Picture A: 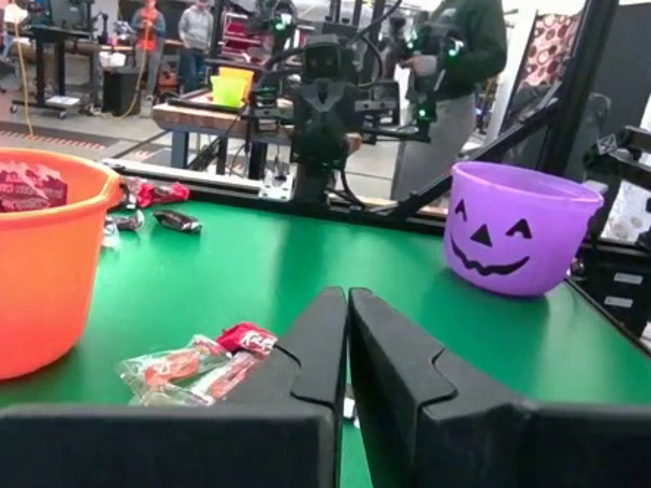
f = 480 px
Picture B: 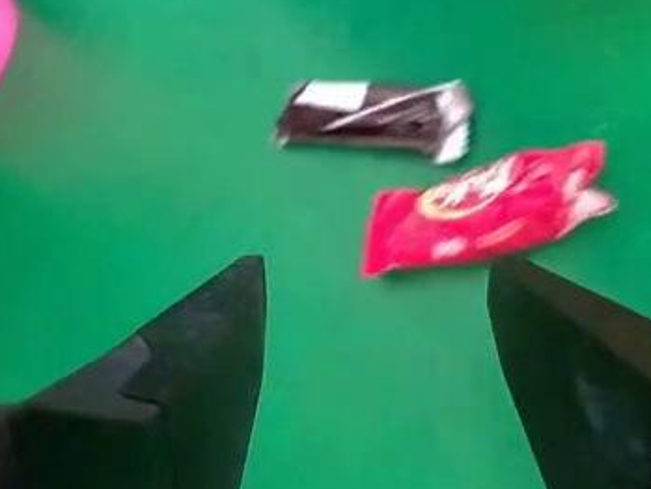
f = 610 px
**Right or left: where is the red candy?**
right

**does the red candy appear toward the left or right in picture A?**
left

